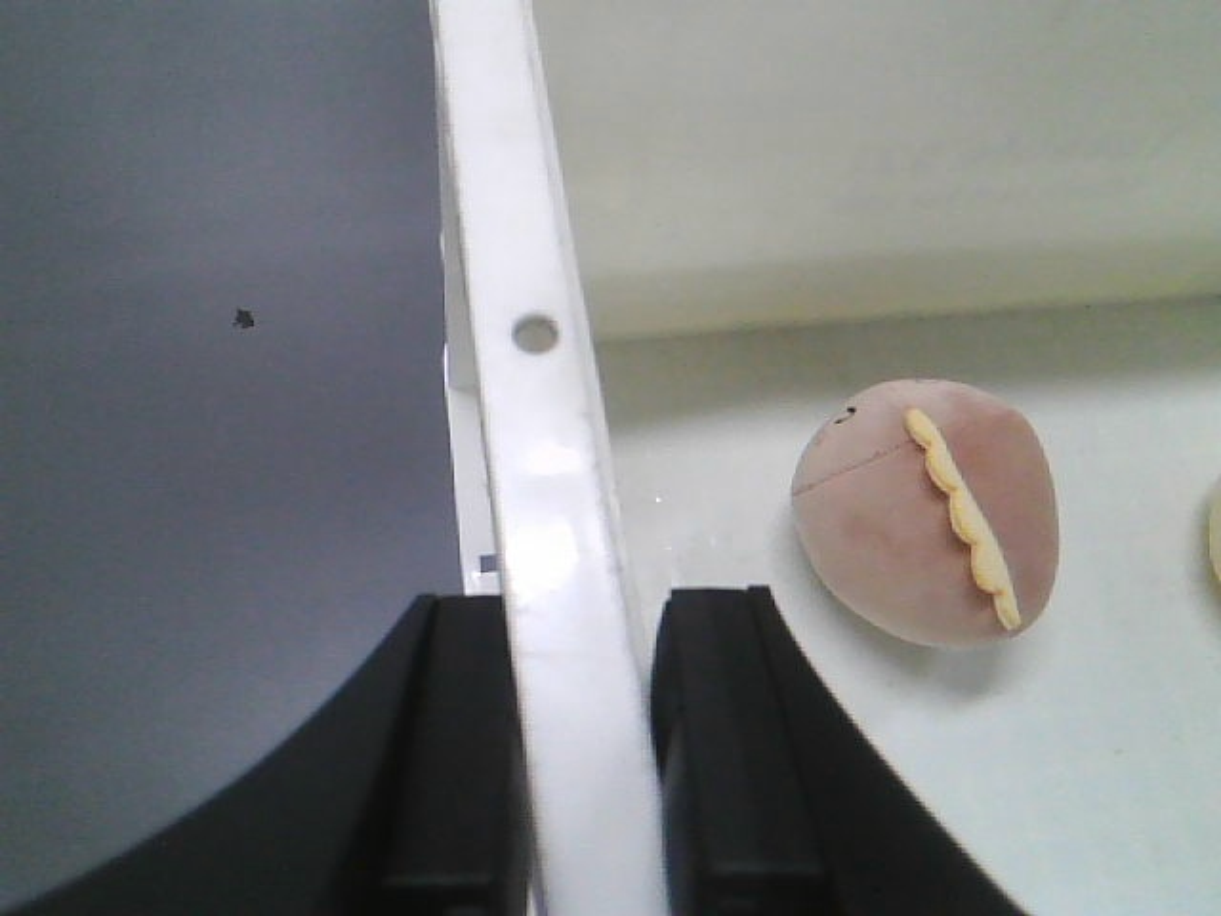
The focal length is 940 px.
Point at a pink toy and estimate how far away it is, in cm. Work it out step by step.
Position in the image: (924, 506)
Endpoints: (926, 380), (926, 645)
Size in the image = 645 - 380 = 265 px
True size ≈ 8.2 cm
Distance from the camera = focal length * true size / size in the image = 940 * 8.2 / 265 = 29.1 cm
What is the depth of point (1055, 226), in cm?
34.7
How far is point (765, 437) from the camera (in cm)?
36.7
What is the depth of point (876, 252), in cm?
34.5
